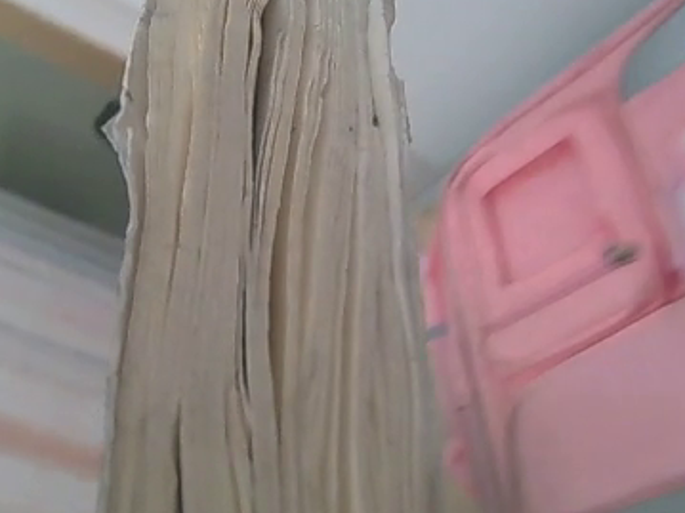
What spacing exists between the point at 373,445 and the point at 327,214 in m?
0.021

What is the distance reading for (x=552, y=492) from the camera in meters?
0.381

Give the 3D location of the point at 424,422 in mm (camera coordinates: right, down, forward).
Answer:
(7, 14, 67)

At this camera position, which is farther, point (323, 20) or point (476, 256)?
point (476, 256)

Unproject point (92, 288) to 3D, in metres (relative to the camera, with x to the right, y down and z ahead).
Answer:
(-0.298, 0.039, 0.866)

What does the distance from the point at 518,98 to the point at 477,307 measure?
12.60 inches

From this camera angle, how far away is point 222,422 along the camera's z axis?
2.38 inches

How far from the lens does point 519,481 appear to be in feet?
1.315

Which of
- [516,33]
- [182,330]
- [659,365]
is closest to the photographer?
[182,330]

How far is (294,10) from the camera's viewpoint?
7.7cm

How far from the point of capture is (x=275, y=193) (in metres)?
0.070

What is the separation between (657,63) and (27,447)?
2.182ft

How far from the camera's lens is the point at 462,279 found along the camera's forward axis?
1.668 ft

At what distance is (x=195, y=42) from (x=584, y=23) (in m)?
0.649

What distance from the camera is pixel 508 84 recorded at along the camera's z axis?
0.727 meters

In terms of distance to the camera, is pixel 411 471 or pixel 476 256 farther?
pixel 476 256

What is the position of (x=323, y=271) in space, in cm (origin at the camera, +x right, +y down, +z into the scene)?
(-0.2, 0.1, 6.9)

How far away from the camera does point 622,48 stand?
1.541 ft

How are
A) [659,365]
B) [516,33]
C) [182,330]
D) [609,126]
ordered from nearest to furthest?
[182,330], [659,365], [609,126], [516,33]

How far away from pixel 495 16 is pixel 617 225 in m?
0.303

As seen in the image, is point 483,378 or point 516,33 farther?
point 516,33

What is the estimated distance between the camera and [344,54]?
7.7 cm
